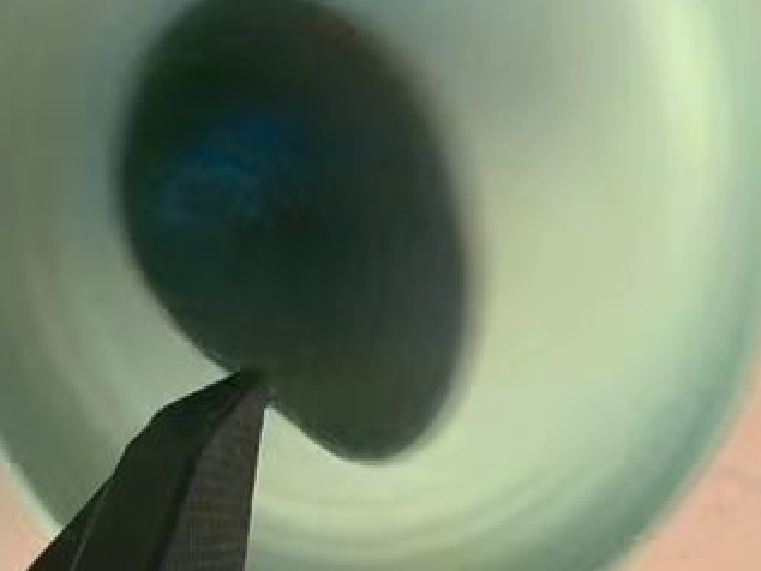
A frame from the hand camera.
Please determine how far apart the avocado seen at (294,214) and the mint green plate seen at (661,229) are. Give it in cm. Around 9.3cm, point to point.
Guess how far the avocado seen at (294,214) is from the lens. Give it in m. Looks like 0.186m.
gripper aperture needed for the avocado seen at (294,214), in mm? About 67mm across.
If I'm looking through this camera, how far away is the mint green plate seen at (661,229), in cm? About 23.0cm from the camera.
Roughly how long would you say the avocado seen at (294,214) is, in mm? Roughly 94mm.
